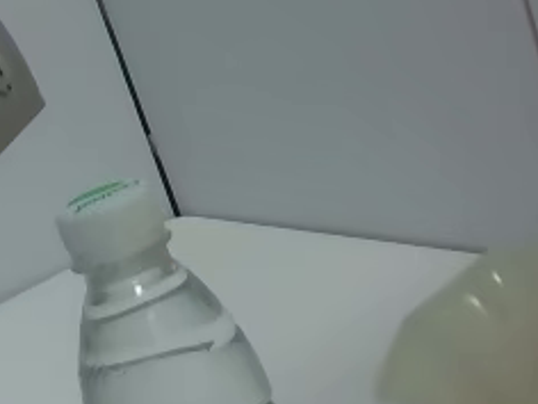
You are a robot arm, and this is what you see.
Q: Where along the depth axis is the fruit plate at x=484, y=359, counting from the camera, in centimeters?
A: 55.7 centimeters
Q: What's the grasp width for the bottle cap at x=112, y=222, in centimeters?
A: 3.2 centimeters
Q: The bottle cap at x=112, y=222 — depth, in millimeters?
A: 418 millimeters
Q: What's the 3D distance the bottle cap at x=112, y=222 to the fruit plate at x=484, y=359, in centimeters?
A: 21.6 centimeters
